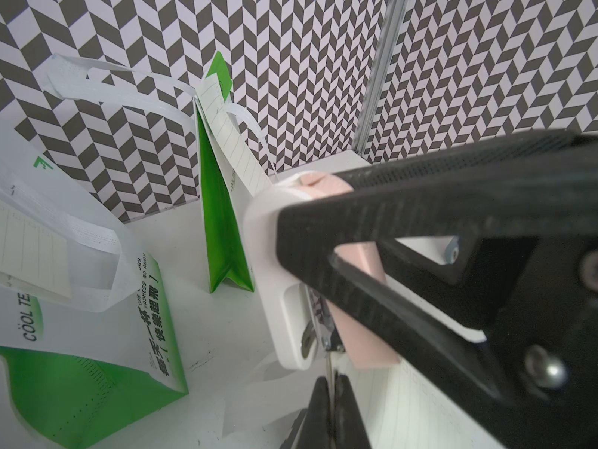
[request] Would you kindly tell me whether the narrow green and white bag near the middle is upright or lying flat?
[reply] Upright
[request] depth of the point at x=280, y=252
[reply] 6.9 cm
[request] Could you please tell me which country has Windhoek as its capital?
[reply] Namibia
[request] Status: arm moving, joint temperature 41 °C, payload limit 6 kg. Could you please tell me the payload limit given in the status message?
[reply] 6 kg
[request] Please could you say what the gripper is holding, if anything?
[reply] The gripper is holding a small white and pink object with some metal between its two halves.
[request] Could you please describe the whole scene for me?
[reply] A black gripper is holding a small white and pink object above a pale surface. White and green paper bags with handles stand to the left, with some lined paper on them. Behind everything are walls with a dark and white geometric pattern.
